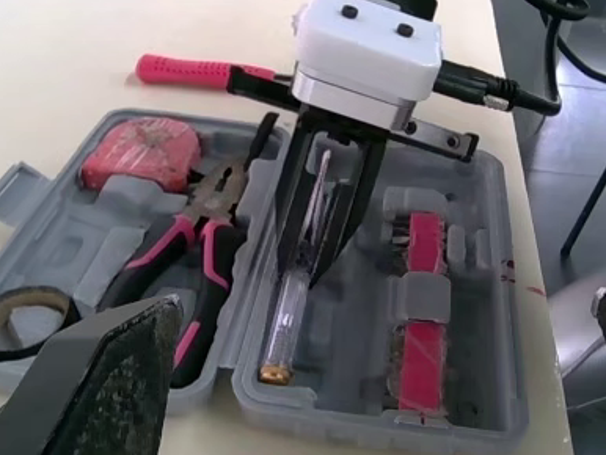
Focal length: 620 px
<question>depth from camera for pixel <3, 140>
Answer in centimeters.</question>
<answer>about 40.1 cm</answer>
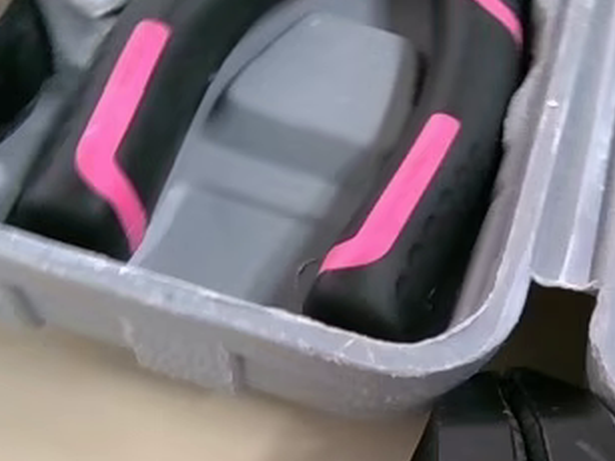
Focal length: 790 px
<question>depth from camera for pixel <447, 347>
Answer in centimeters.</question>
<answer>about 7.6 cm</answer>
